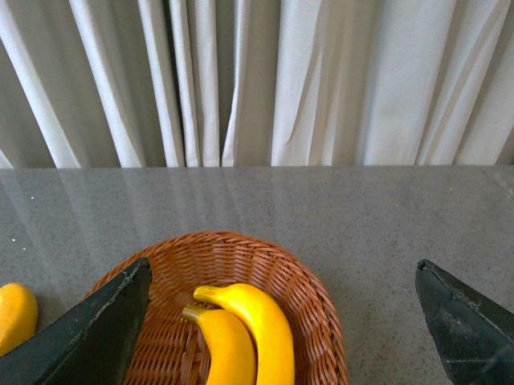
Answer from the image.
[request] As pictured, is the wicker basket @ 172,352 to the right or the left of the gripper fingers?
[reply] Left.
[request] How should the banana @ 246,301 be displaced, using the camera's left/right, up/down and forward/back directions, so that it sits where the wicker basket @ 172,352 is? Answer in millimetres.
[reply] 73 mm to the left, 49 mm down, 5 mm back.
